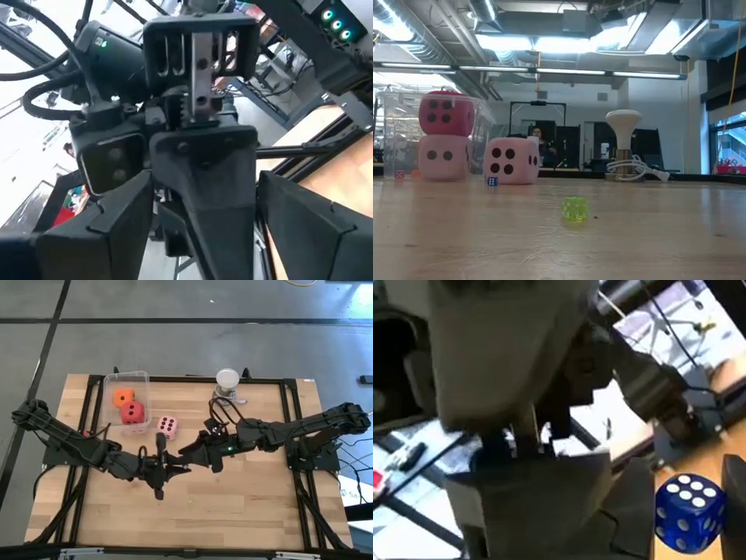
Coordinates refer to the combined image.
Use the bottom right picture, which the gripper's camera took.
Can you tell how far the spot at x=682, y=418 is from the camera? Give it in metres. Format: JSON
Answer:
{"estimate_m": 0.638}
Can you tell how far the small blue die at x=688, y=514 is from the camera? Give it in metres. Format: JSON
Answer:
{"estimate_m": 0.085}
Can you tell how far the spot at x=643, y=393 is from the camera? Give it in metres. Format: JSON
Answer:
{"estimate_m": 0.604}
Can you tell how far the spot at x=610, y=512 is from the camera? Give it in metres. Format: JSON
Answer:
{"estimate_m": 0.074}
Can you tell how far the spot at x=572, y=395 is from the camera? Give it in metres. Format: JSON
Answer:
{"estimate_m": 0.172}
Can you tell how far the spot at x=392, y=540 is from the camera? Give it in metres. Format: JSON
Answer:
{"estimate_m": 3.965}
